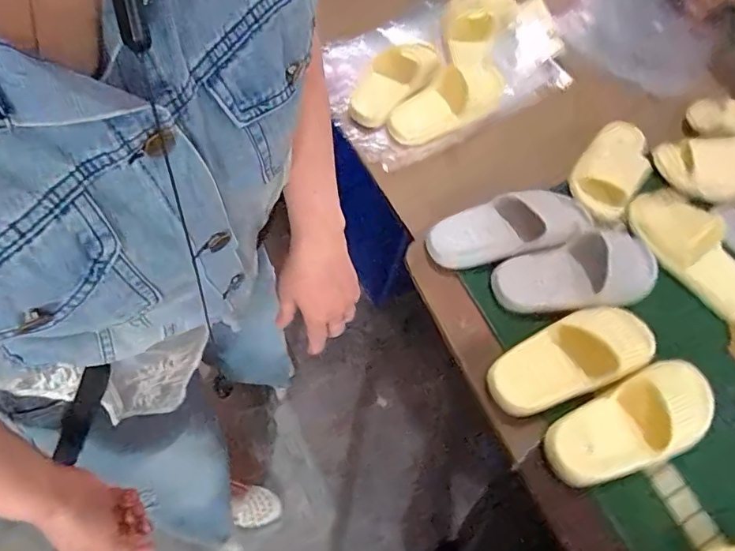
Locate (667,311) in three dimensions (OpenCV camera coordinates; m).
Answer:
(0.513, 0.062, 0.887)

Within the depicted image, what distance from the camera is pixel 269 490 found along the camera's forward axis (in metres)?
1.200

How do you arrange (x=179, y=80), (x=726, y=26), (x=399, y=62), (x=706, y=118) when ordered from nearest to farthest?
(x=179, y=80)
(x=399, y=62)
(x=706, y=118)
(x=726, y=26)

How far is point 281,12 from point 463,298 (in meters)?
0.560

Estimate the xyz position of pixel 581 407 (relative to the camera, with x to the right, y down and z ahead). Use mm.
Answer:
(291, 181, 699)

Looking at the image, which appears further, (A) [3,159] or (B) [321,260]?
(B) [321,260]

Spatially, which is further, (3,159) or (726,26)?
(726,26)

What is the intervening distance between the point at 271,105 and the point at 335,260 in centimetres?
21.6

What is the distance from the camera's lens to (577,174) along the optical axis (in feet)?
3.009

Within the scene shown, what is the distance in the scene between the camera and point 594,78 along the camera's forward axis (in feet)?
3.778

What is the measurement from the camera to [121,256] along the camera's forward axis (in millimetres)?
256

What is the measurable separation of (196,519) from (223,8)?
2.542 feet

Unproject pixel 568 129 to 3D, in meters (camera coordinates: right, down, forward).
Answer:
(0.456, -0.334, 1.164)

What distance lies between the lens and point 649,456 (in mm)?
657

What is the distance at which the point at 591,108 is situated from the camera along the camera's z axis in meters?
1.141

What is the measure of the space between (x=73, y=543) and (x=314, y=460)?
0.921 m

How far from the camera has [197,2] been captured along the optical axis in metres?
0.234

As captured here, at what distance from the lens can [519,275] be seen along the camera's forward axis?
2.594ft

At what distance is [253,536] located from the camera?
1.177m

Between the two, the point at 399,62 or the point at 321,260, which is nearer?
the point at 321,260

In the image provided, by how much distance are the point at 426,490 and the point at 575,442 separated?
2.248 feet

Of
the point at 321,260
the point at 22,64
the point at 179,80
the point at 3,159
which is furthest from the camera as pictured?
the point at 321,260

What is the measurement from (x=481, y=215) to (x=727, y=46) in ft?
2.884
